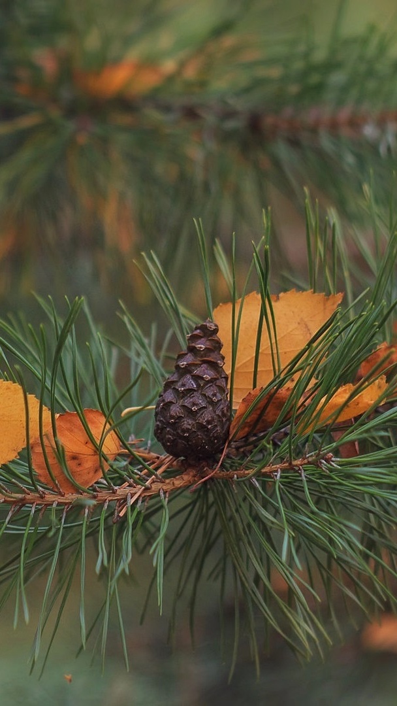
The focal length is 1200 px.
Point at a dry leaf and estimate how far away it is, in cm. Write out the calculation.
Pixel: (287, 329)
Endpoints: (225, 367), (342, 295)
Apparent size = sqrt((342 - 225)^2 + (367 - 295)^2) = 137 px
Physical size ≈ 4.8 cm
Depth = focal length * physical size / apparent size = 1200 * 4.8 / 137 = 42.0 cm
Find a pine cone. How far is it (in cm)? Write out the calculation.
Pixel: (195, 399)
Endpoints: (187, 457), (208, 319)
Apparent size = sqrt((208 - 187)^2 + (457 - 319)^2) = 140 px
Physical size ≈ 4.7 cm
Depth = focal length * physical size / apparent size = 1200 * 4.7 / 140 = 40.3 cm
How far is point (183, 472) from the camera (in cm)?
41.4
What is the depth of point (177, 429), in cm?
39.8
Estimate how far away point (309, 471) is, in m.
0.395
